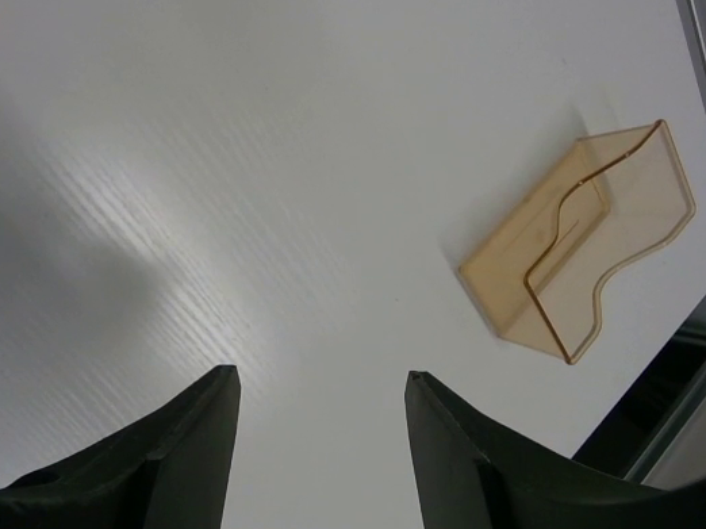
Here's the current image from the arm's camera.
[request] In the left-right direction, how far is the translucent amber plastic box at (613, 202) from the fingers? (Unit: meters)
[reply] 0.241 metres right
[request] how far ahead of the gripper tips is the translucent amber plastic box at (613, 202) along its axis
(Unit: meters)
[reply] 0.267 metres
